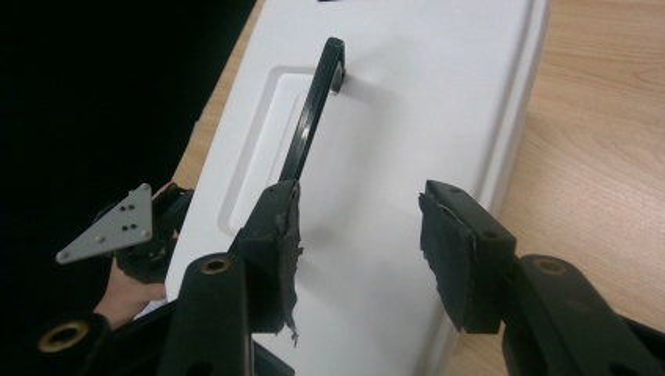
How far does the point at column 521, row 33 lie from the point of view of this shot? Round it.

It's about 15 cm away.

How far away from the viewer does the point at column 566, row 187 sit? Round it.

Approximately 24 cm.

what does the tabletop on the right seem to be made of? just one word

wood

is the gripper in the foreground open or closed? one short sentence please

the gripper is open.

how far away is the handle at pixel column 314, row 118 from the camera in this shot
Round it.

15 cm.

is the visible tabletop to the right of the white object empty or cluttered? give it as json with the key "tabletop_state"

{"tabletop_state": "empty"}

